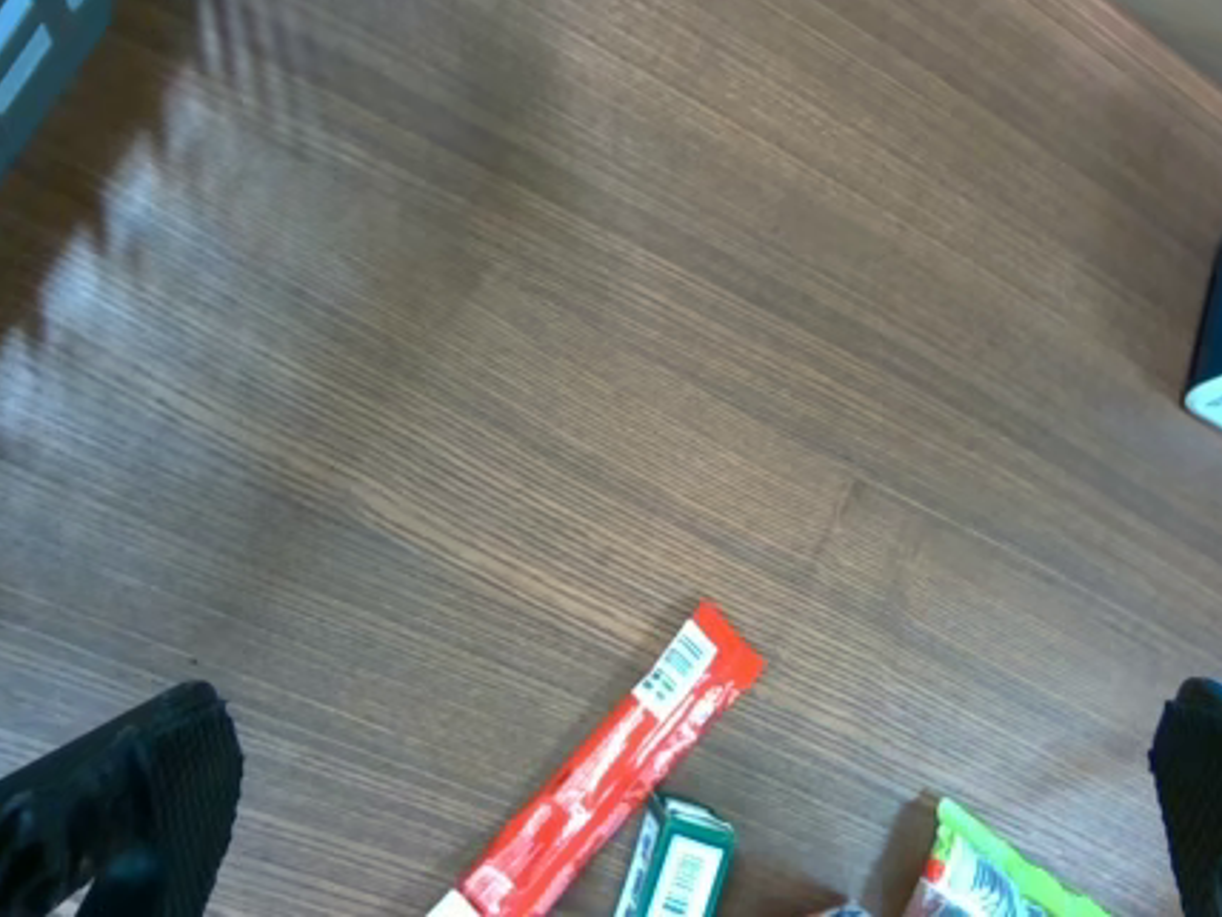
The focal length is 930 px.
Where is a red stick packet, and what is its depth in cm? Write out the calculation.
Location: (709, 664)
Endpoints: (571, 760), (629, 811)
Apparent span = sqrt((629 - 571)^2 + (811 - 760)^2) = 77 px
Actual span ≈ 2.6 cm
Depth = focal length * actual span / apparent span = 930 * 2.6 / 77 = 31.4 cm
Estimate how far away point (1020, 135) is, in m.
0.426
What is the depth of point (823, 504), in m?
0.365
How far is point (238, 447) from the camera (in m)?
0.299
